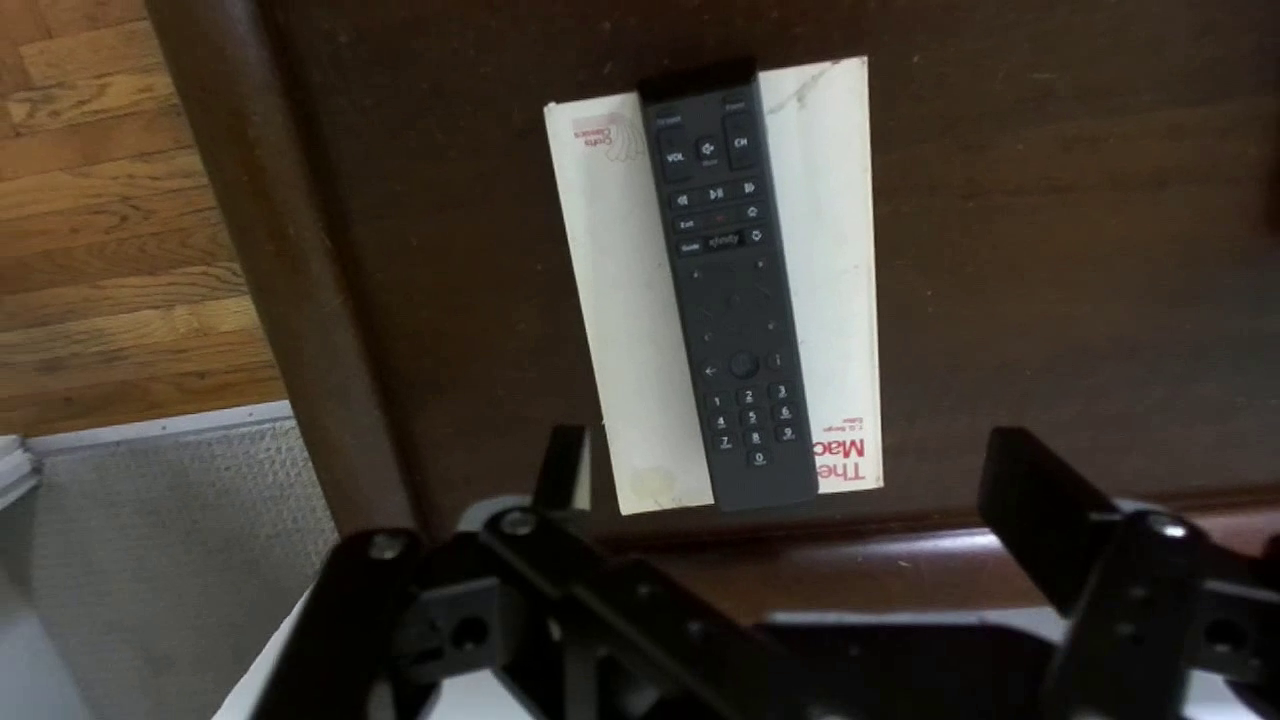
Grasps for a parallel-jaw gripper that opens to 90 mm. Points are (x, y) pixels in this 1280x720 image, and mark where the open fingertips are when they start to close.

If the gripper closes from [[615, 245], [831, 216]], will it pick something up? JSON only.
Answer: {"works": true}

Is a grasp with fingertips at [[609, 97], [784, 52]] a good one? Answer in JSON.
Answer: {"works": false, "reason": "off_balance"}

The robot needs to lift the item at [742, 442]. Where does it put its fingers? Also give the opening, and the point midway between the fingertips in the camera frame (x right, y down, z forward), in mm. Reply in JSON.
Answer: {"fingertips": [[655, 313], [814, 285]], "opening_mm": 68, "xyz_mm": [39, -27, 314]}

